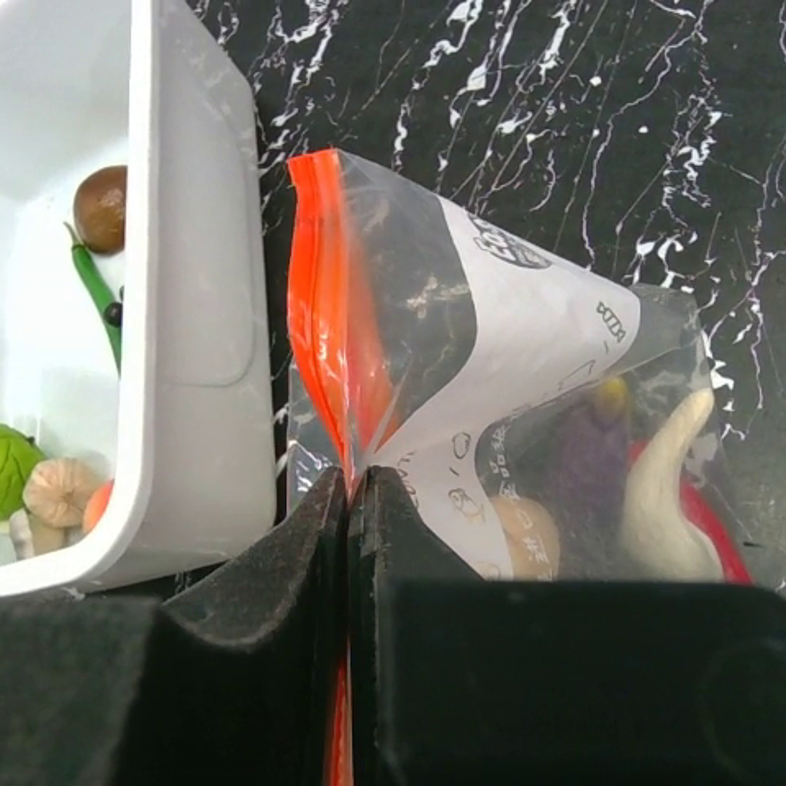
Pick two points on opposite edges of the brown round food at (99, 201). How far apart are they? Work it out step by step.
Physical size ≈ 6.6 cm
Endpoints: (98, 252), (101, 169)
Apparent size = sqrt((101 - 98)^2 + (252 - 169)^2) = 83 px
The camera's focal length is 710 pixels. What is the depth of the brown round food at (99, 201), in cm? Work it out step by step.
Depth = focal length * physical size / apparent size = 710 * 6.6 / 83 = 56.5 cm
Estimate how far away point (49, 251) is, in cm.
61.7
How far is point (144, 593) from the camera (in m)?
0.47
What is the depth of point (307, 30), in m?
0.55
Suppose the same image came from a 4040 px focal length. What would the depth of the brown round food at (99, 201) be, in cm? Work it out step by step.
Depth = focal length * physical size / apparent size = 4040 * 6.6 / 83 = 321.3 cm
